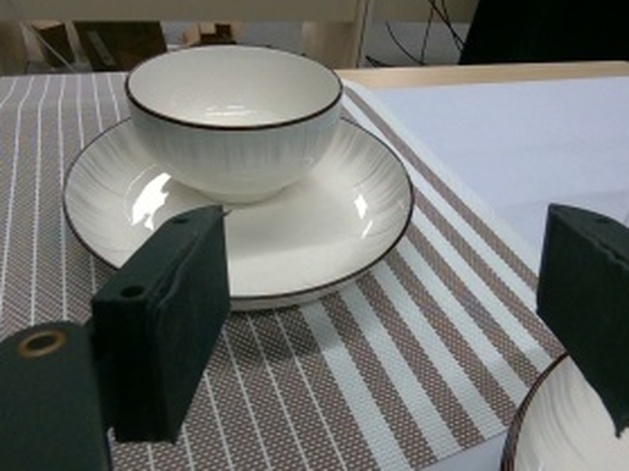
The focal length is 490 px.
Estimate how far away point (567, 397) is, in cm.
17.7
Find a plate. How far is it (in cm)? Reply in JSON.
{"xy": [309, 237], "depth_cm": 27.0}
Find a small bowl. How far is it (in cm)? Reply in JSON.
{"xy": [233, 104], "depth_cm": 31.1}
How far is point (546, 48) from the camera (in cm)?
155.7
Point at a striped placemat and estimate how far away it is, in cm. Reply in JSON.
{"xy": [366, 379], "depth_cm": 21.1}
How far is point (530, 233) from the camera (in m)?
0.310
